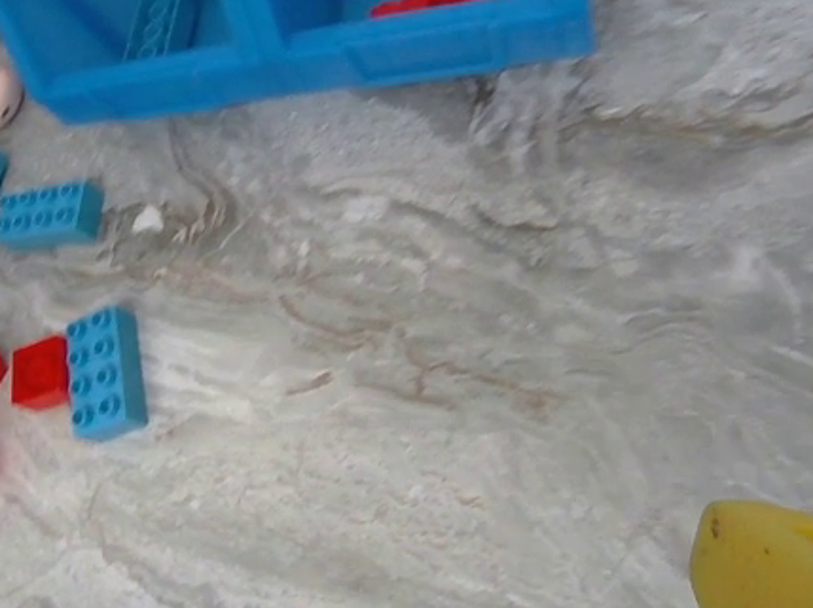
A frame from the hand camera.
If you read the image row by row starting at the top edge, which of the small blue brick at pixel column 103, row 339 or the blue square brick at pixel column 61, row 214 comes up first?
the blue square brick
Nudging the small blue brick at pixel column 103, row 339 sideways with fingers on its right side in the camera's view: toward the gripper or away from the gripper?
away from the gripper
